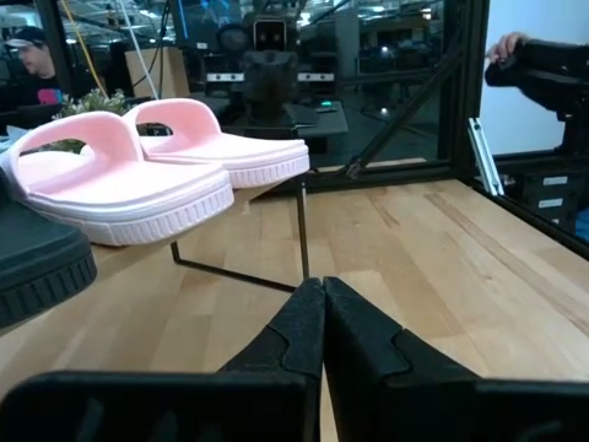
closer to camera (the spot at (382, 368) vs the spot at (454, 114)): the spot at (382, 368)
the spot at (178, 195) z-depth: 22 centimeters
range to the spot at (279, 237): 63 centimeters
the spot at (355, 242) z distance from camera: 59 centimeters
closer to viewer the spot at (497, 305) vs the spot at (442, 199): the spot at (497, 305)
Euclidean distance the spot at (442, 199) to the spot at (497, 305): 37 centimeters
